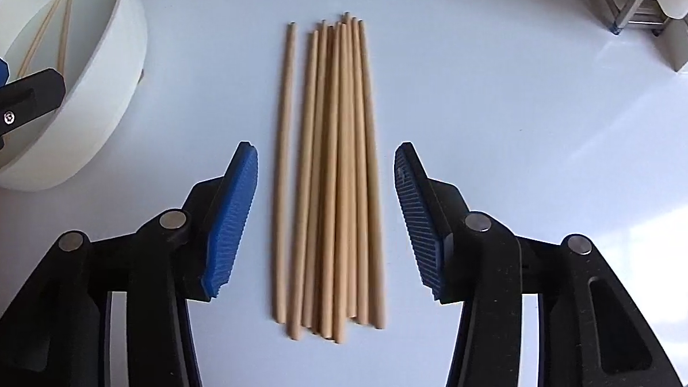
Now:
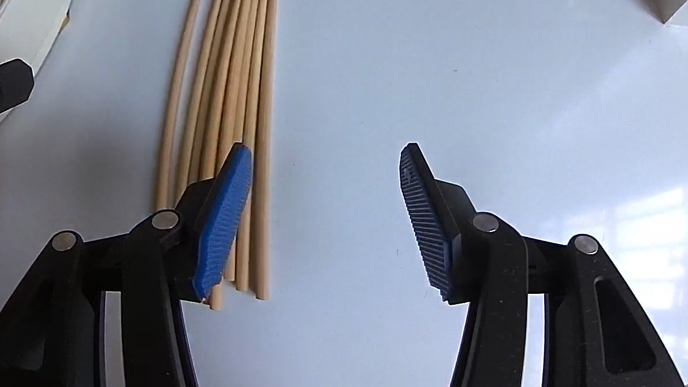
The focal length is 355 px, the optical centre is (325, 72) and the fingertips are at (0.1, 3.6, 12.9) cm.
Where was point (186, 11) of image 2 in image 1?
[281, 78]
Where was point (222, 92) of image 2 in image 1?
[334, 155]
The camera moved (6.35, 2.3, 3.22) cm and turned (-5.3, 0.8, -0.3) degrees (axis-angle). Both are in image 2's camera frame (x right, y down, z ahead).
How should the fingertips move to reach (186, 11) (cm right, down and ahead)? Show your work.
Same point in image 1: (281, 78)
Lens distortion: too large to triangulate
Depth by eye ~ 24.7 cm
Right of the camera ~ -10.3 cm
Down from the camera ~ -4.5 cm
Offset = (right, down, depth) - fingertips = (-10.3, -4.5, 24.7) - (0.1, 3.6, 12.9) = (-10.4, -8.1, 11.8) cm
Would closing now pinch that exact spot? no
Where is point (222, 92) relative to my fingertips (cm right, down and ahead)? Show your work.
Same point in image 1: (334, 155)
Lens distortion: small
With the camera's turn undone = (334, 155) rotated by (5.3, -0.8, 0.3) degrees = (329, 121)
Disparity in x = 329 - 222 = 107 px
Pixels from centre = 329 - 325 = 4 px
Depth = (focal length * move right - pixels from centre * move ahead) / disparity = (355 * 6.35 - 4 * 3.22) / 107 = (2254.25 - 12.88) / 107 = 2241.37 / 107 = 20.9 cm
Right of the camera = (x - centre x) * depth / focal length = (222 - 325) * 20.9 / 355 = -6.1 cm
Down from the camera = (y - centre y) * depth / focal length = (92 - 72) * 20.9 / 355 = 1.2 cm
Offset = (right, down, depth) - fingertips = (-6.1, 1.2, 20.9) - (0.1, 3.6, 12.9) = (-6.2, -2.4, 8.0) cm
Would closing now pinch that exact spot? no
